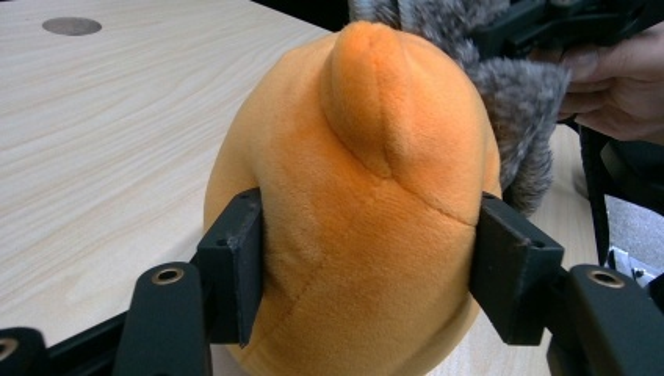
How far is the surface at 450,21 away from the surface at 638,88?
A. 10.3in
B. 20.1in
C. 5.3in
C

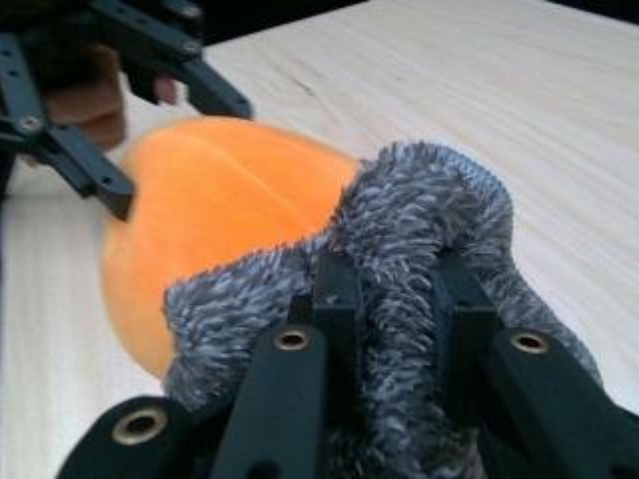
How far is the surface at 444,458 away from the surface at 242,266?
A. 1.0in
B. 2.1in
B

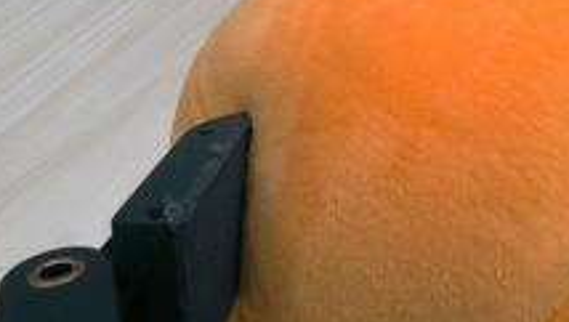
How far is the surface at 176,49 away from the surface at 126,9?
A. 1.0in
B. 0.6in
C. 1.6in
C

